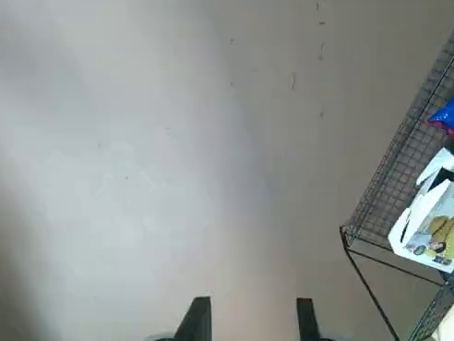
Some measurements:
the white box @ 450,213 separation from fingertips: 40 cm
